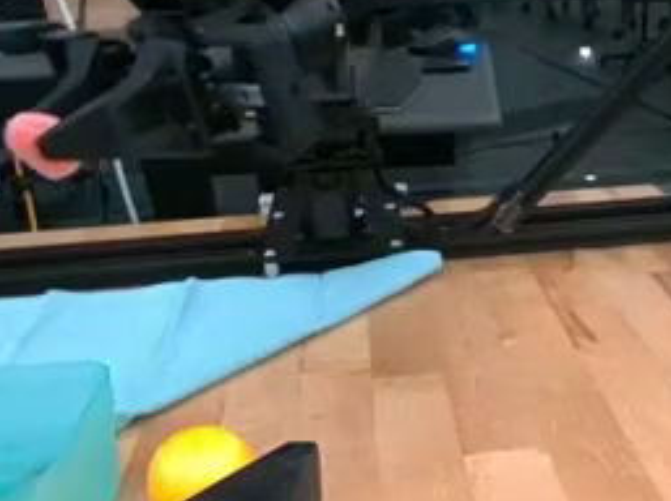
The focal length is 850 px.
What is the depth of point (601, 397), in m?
0.532
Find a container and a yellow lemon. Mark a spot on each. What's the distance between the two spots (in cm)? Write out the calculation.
Container: at (11, 426), depth ≈ 45.0 cm
Yellow lemon: at (202, 455), depth ≈ 40.8 cm
Difference in the image plane ≈ 11.6 cm
Depth difference = 45.0 − 40.8 = 4.2 cm
Straight-line distance = √(difference in the image plane² + depth difference²) = √(11.6² + 4.2²) = 12.3 cm
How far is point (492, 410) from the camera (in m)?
0.523
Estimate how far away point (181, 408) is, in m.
0.537
